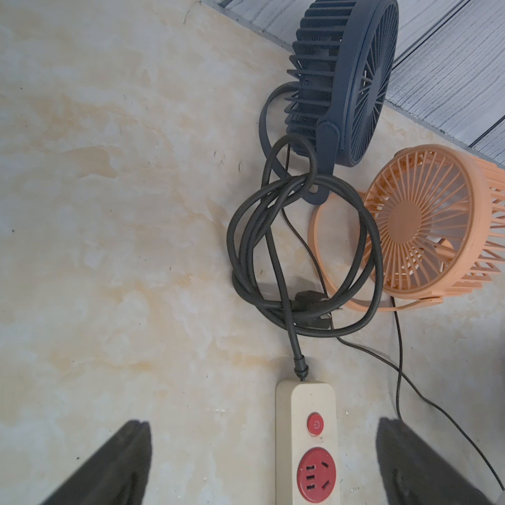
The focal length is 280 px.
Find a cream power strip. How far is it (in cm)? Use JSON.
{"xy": [306, 435], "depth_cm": 23.3}
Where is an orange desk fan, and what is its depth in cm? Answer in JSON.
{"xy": [441, 202], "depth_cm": 23.0}
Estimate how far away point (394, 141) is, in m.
0.41
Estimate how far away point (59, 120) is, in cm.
23.7
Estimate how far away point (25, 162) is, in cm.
22.1
